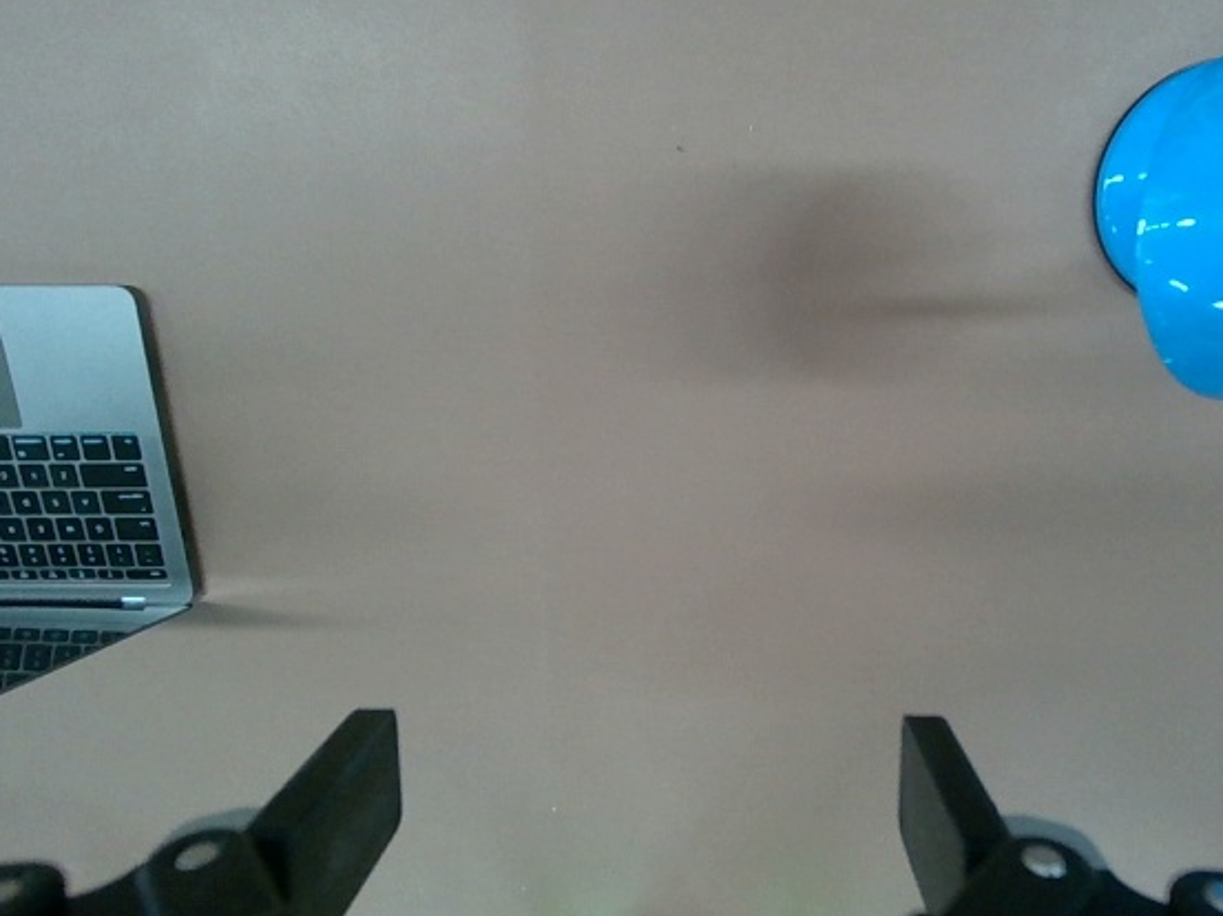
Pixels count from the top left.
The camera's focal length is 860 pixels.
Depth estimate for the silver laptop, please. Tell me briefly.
It's roughly 55.2 cm from the lens.
